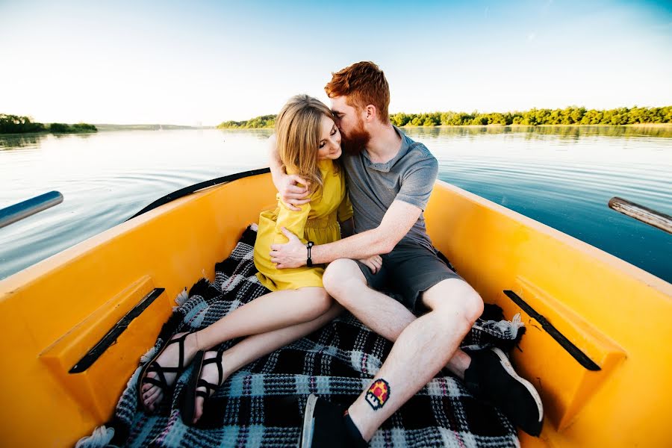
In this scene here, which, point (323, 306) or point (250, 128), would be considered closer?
point (323, 306)

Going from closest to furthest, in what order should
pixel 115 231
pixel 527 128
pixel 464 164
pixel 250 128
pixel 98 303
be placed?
pixel 98 303, pixel 115 231, pixel 464 164, pixel 527 128, pixel 250 128

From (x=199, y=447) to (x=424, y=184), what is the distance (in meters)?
1.14

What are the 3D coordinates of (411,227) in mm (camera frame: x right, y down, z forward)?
(343, 15, 1302)

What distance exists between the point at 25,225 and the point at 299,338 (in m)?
3.99

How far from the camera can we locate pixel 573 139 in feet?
43.0

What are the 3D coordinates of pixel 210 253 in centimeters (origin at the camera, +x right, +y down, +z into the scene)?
(-71, 17, 162)

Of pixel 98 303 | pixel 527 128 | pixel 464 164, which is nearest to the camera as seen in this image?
pixel 98 303

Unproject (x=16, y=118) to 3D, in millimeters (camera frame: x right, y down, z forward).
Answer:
(-29277, -9668, 26328)

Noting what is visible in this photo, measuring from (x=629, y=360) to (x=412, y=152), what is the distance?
940 millimetres

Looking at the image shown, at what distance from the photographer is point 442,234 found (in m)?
1.77

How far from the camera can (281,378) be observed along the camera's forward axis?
98cm

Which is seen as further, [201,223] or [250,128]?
[250,128]

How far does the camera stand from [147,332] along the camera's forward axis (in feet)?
3.43

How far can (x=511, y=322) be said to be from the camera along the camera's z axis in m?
1.08

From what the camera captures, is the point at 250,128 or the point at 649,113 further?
the point at 250,128

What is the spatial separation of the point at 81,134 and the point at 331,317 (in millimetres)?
40635

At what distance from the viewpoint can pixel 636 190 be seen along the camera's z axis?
4.77 metres

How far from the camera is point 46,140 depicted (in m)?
18.3

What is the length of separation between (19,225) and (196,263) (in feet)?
11.1

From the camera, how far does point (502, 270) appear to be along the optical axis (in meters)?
1.21

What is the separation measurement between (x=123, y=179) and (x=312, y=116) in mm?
6063

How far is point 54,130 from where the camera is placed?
3156 centimetres
